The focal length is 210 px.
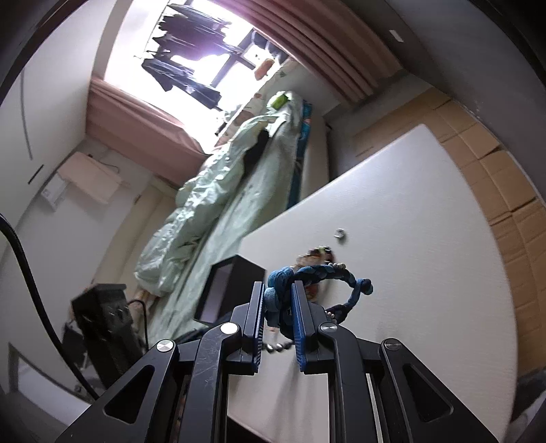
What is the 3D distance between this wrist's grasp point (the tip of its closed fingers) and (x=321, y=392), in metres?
0.114

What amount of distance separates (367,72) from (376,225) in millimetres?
1469

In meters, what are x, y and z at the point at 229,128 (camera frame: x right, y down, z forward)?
(-0.431, -1.001, 1.761)

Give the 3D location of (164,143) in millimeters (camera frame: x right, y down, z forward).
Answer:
(-1158, -953, 1824)

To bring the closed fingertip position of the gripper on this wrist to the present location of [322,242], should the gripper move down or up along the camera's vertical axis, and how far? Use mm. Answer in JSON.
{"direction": "up", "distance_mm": 27}

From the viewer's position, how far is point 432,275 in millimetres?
128

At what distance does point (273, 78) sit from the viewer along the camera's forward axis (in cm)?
131.0

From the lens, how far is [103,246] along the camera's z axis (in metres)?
1.764

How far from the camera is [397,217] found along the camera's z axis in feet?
0.601

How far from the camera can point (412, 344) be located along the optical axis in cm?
11.4

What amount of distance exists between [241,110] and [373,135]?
1171mm

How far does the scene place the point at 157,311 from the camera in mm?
1034

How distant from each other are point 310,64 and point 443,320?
157.0cm

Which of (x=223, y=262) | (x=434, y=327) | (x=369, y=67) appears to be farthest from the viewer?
(x=369, y=67)

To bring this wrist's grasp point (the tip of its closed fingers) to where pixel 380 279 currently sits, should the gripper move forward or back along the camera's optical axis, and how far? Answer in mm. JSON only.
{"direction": "forward", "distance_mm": 41}

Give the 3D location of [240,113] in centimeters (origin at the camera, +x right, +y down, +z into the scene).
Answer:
(-30.9, -107.2, 161.9)

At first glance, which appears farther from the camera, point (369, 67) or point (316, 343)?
point (369, 67)

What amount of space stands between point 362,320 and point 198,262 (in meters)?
0.683

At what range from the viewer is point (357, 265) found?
0.656 ft

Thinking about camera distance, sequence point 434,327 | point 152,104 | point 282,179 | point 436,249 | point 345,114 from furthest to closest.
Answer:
point 152,104
point 345,114
point 282,179
point 436,249
point 434,327

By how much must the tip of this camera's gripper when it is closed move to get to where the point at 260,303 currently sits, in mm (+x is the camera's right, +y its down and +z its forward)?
(-9, -4, -32)

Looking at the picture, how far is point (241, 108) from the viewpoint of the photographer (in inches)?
63.77

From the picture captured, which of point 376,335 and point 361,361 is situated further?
point 376,335

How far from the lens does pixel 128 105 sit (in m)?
1.423

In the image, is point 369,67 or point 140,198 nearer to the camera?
point 369,67

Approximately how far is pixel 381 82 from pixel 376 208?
157.4 centimetres

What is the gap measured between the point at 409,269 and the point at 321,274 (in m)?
0.087
